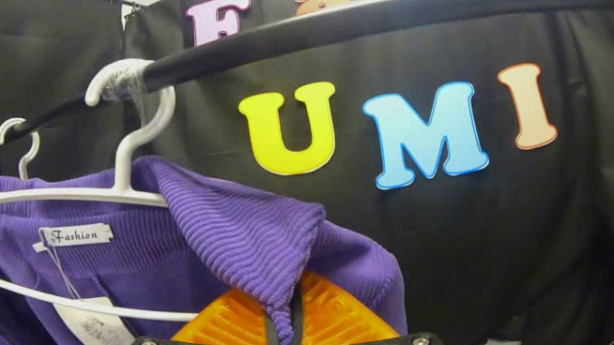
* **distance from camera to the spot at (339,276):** 6.0 inches
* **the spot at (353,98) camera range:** 36.2 inches
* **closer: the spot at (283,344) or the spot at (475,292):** The spot at (283,344)
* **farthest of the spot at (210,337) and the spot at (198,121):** The spot at (198,121)
